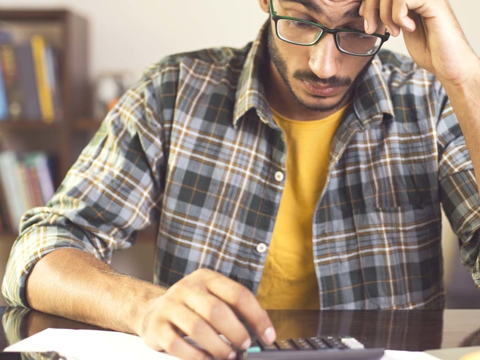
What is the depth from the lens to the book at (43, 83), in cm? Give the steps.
Edge pixels: (36, 34), (49, 122)
Real size parallel to the image plane ≈ 32.7 cm
Apparent size = √((49 − 36)² + (122 − 34)²) = 89 px
Focal length ≈ 590 px
Depth = focal length × real size / apparent size = 590 × 32.7 / 89 = 216.8 cm
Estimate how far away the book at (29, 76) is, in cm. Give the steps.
Edge pixels: (22, 43), (32, 119)
Real size parallel to the image plane ≈ 28.2 cm
Apparent size = √((32 − 22)² + (119 − 43)²) = 77 px
Depth = focal length × real size / apparent size = 590 × 28.2 / 77 = 216.1 cm
